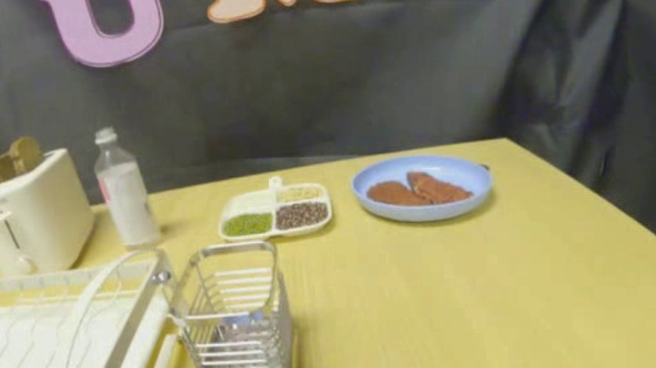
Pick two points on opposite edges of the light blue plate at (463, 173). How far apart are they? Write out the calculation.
Actual size ≈ 20.9 cm
Edge pixels: (352, 188), (491, 188)
Apparent size = 491 − 352 = 139 px
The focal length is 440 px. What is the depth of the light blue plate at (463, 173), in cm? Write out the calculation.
Depth = focal length × actual size / apparent size = 440 × 20.9 / 139 = 66.2 cm
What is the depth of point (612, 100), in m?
0.789
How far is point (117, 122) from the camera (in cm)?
92.1
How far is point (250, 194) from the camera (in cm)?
70.5
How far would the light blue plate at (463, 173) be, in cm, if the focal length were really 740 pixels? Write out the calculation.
Depth = focal length × actual size / apparent size = 740 × 20.9 / 139 = 111.3 cm
